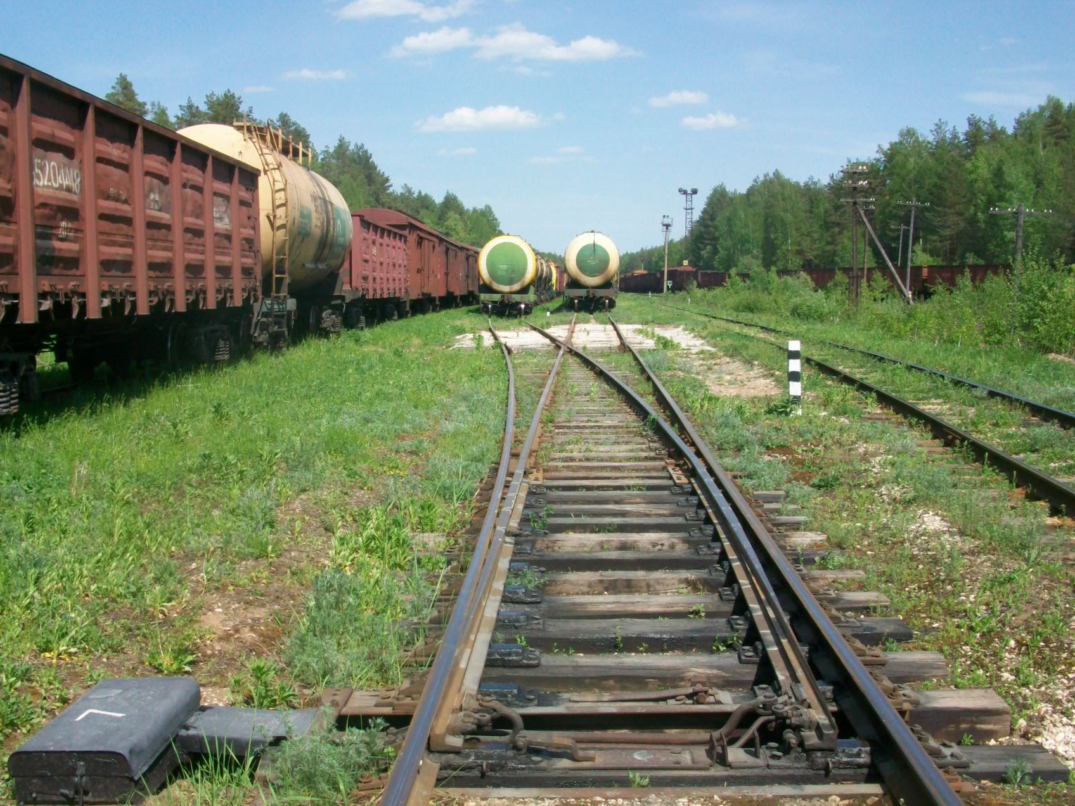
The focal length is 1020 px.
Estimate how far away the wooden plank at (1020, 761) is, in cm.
353.7
